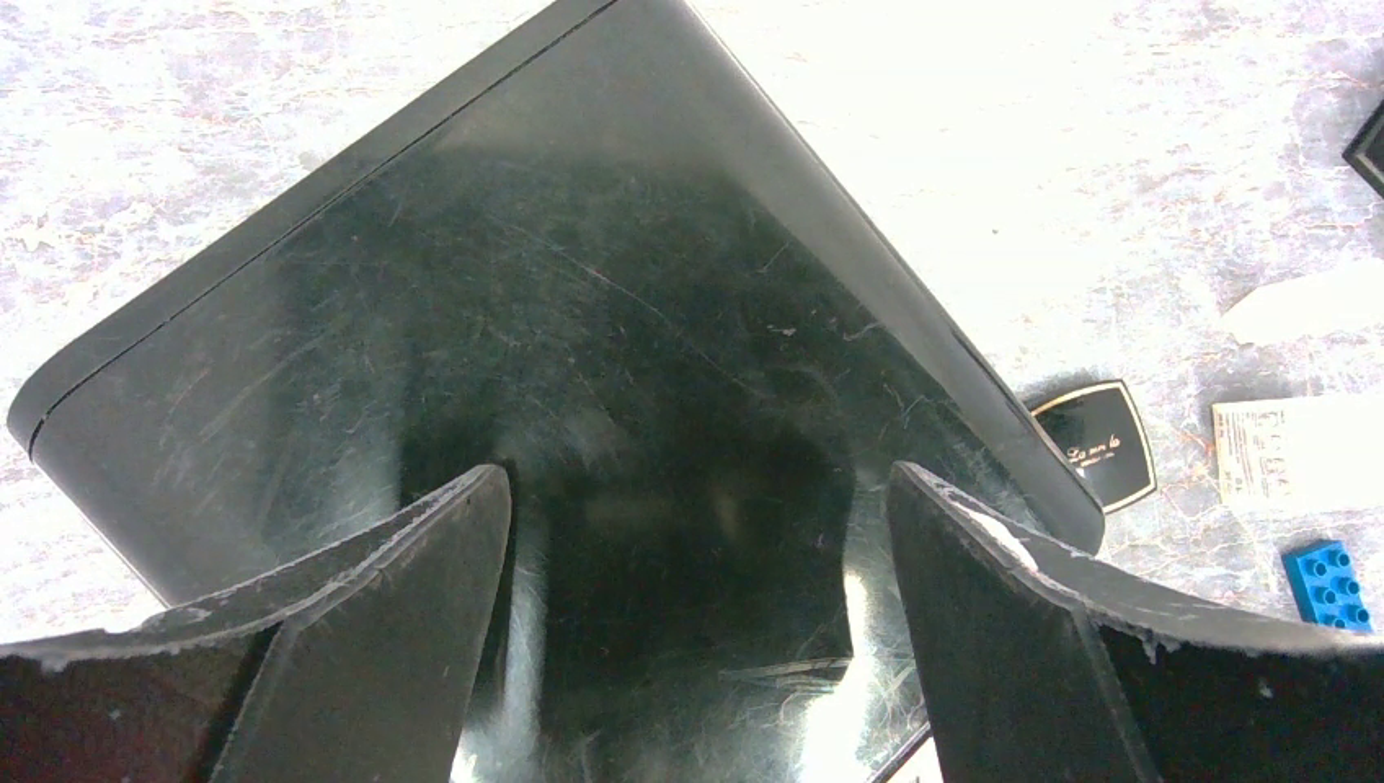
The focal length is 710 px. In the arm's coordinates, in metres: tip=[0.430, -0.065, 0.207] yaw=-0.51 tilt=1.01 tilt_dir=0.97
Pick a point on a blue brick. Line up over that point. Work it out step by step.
Blue brick: pixel (1319, 566)
Spot straight below the gripper: (687, 481)
Offset right in the picture ≈ 0.378 m
Offset up in the picture ≈ -0.049 m
Picture right, in the arm's axes = (cos(yaw), sin(yaw)) = (cos(-0.51), sin(-0.51)) = (0.873, -0.488)
Picture up, in the arm's axes = (-sin(yaw), cos(yaw)) = (0.488, 0.873)
Move = offset right × picture right + offset up × picture up = 0.378 × (0.873, -0.488) + (-0.049) × (0.488, 0.873) = (0.306, -0.227) m
Goal = tip + move = (0.430, -0.065) + (0.306, -0.227) = (0.736, -0.292) m
Distance to move = √(0.306² + (-0.227)²) = 0.381 m
Already lined up (within 0.02 m)? 0.381 ≥ 0.02, so no
